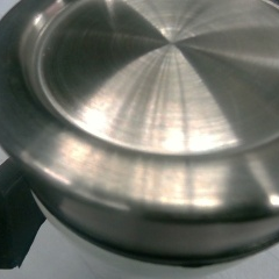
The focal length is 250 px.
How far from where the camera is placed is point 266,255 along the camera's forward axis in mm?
163

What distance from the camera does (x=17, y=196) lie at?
7.0 centimetres

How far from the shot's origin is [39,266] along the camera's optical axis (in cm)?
15.8

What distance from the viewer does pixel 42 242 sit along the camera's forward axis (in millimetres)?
167

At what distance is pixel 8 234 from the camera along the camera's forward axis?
6.7 centimetres

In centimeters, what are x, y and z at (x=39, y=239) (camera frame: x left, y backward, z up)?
(6.8, -16.8, -6.8)

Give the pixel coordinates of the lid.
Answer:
(179, 87)

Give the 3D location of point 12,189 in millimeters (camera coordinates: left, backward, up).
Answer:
(34, -67, -13)

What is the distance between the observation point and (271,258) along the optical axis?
162mm

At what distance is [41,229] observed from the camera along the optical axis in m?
0.172

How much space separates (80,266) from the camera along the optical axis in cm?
15.8
